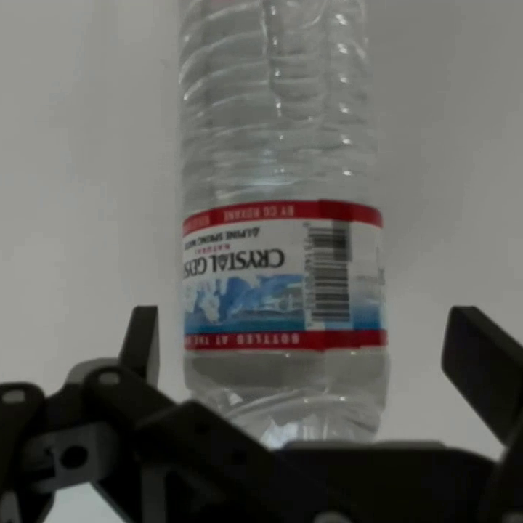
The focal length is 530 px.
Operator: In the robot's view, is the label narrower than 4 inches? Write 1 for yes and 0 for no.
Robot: 1
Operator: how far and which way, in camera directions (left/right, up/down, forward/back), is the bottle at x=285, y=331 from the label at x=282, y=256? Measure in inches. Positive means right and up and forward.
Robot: 0.0, -0.8, -0.1
